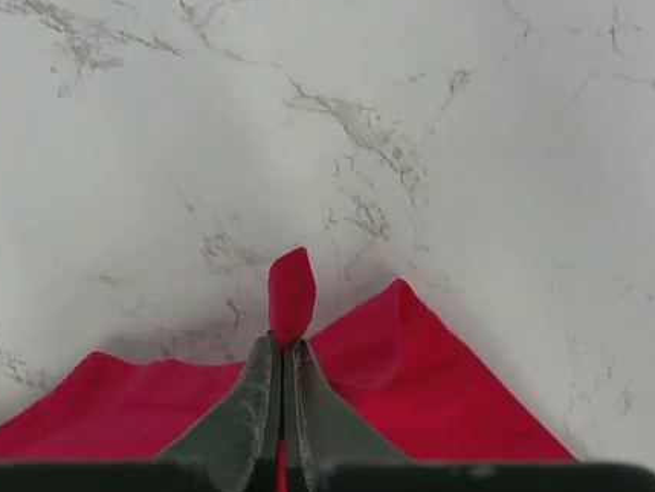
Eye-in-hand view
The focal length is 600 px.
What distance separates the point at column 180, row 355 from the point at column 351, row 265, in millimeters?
86 mm

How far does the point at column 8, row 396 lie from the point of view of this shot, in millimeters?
257 mm

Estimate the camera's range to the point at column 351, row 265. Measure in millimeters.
264 mm

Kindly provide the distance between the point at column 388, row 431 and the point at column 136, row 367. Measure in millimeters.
113 mm

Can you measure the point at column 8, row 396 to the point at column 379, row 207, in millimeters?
187 mm

